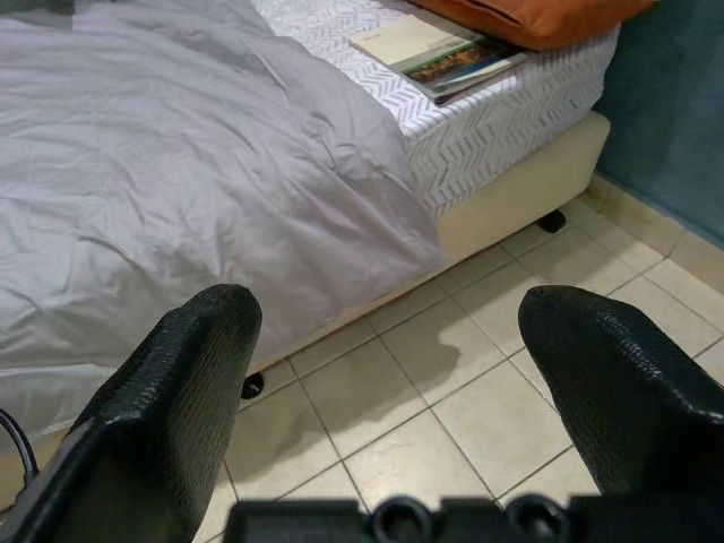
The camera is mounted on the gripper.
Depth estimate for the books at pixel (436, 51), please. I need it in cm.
78
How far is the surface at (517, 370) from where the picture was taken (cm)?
88
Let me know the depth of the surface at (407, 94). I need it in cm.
71
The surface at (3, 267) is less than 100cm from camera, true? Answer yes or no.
yes
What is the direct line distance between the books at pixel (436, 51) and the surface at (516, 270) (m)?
0.50
